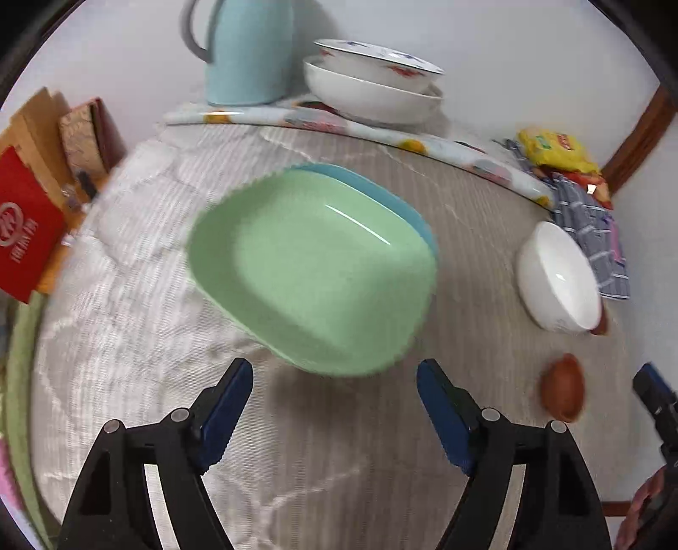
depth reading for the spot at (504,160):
13.9 inches
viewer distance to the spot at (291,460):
5.5 inches
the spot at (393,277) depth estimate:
7.1 inches
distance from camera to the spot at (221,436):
2.8 inches
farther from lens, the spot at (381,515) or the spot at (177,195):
the spot at (177,195)
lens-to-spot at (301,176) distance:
7.5 inches
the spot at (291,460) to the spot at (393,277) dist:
5.6 inches
